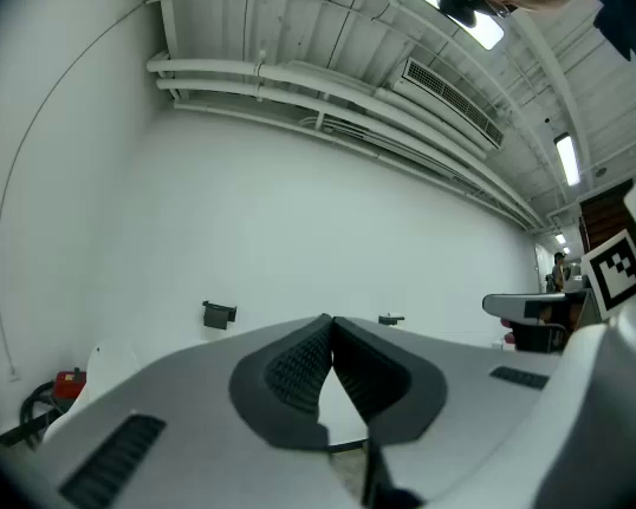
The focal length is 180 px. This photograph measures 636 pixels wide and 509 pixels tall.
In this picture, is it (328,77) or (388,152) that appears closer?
(328,77)

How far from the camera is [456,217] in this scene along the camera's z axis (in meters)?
1.69

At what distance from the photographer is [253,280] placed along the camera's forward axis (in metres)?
1.06

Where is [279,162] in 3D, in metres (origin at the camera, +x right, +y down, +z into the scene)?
(-0.306, -0.708, 1.250)

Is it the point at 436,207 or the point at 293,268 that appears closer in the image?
the point at 293,268

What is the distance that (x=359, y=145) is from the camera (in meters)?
1.38

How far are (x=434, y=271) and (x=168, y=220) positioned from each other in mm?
2130

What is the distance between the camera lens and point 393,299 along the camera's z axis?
127.2 centimetres

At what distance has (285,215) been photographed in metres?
1.19

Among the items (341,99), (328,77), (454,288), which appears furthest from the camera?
(454,288)

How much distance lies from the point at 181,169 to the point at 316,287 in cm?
129.3

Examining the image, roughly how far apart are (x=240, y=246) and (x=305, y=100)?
1115mm

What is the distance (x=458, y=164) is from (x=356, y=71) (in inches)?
51.78

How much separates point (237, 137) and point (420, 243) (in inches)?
71.85

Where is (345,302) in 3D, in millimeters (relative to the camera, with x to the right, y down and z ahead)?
(184, 330, 1178)

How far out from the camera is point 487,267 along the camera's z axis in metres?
1.71

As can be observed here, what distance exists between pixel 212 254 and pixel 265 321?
52.1 cm

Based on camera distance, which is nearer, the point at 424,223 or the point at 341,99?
the point at 341,99

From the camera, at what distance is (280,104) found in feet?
4.47

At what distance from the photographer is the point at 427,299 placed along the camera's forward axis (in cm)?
135.6

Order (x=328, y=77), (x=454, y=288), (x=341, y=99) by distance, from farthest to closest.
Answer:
(x=454, y=288) → (x=341, y=99) → (x=328, y=77)

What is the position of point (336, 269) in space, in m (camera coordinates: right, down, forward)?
(0.124, 0.106, 1.204)

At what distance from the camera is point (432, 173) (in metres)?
1.62
